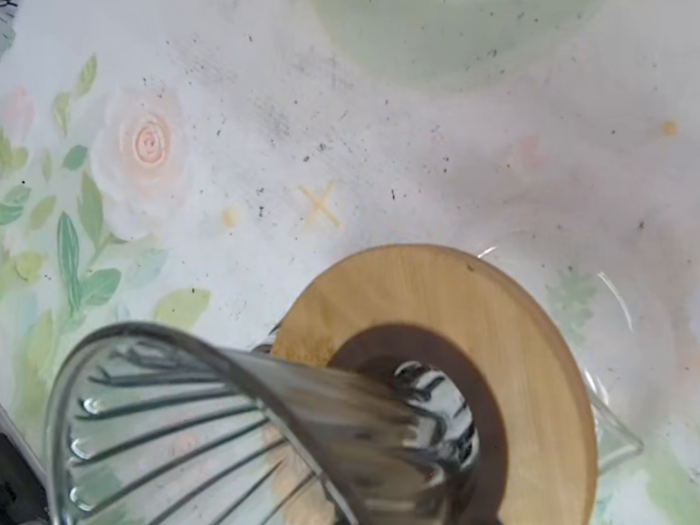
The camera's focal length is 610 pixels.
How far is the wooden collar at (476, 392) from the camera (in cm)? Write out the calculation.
Actual size ≈ 8.8 cm
Edges: (336, 264), (594, 500)
Size in pixels = √((594 - 336)² + (500 - 264)²) = 350 px
Depth = focal length × actual size / size in pixels = 610 × 8.8 / 350 = 15.3 cm
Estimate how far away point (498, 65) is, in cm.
28.6
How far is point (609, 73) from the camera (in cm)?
26.2
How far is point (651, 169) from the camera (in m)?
0.25
